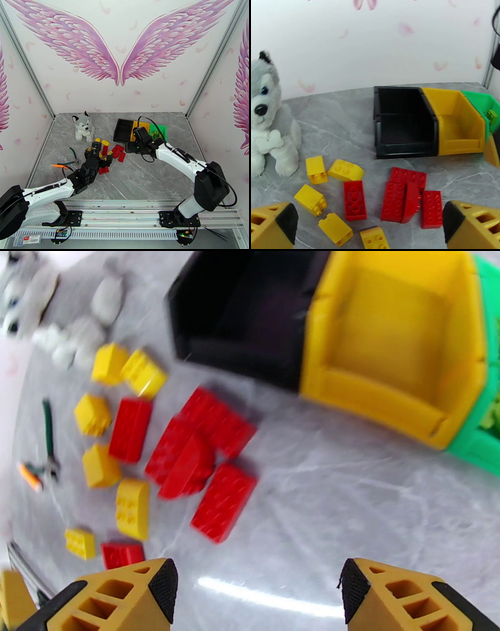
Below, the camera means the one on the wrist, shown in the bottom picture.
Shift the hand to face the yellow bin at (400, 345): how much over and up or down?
right: 13 centimeters, up: 7 centimeters

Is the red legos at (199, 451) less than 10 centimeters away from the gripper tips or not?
no

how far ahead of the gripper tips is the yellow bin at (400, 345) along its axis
16 centimeters

